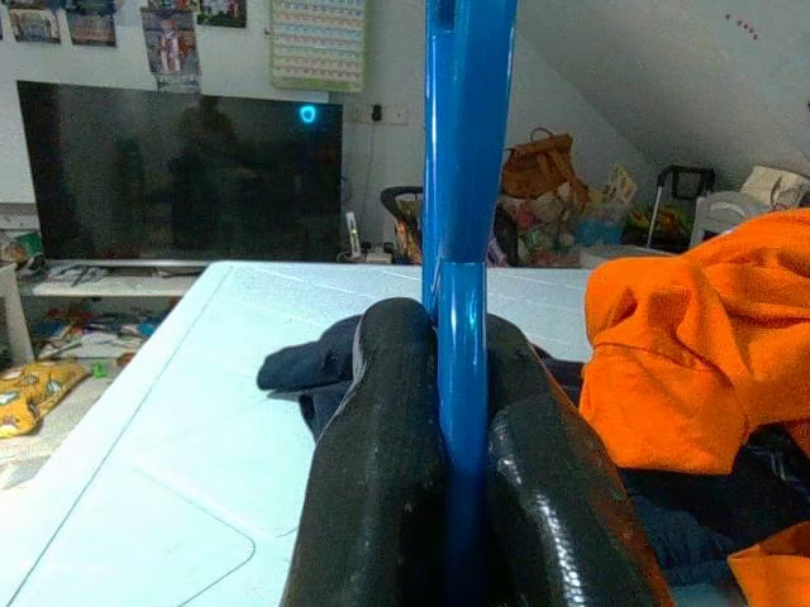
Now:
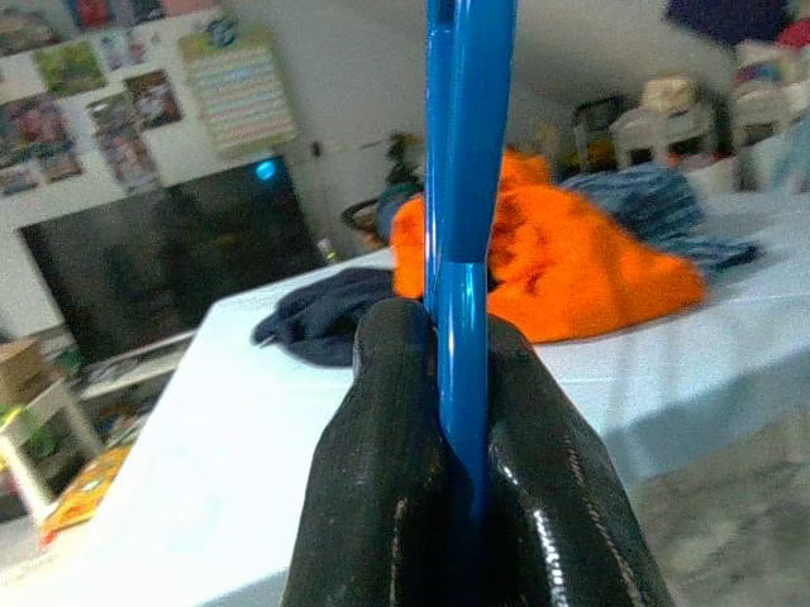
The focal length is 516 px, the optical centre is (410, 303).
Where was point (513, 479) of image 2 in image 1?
on the gripper
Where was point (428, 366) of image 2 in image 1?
on the gripper
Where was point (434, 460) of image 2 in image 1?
on the gripper
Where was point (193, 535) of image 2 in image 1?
out of view
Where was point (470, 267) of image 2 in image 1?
moved
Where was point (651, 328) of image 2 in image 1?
out of view
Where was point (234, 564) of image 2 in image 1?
out of view
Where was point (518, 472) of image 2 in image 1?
on the gripper
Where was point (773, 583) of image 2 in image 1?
out of view
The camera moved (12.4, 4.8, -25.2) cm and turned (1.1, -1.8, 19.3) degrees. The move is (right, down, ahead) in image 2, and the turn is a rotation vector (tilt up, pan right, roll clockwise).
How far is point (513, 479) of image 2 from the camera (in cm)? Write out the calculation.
In image 1: it moves with the camera, so can't triangulate
Depth ~ 5.8 cm
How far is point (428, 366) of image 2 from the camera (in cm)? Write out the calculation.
In image 1: it moves with the camera, so can't triangulate
Depth ~ 7.2 cm
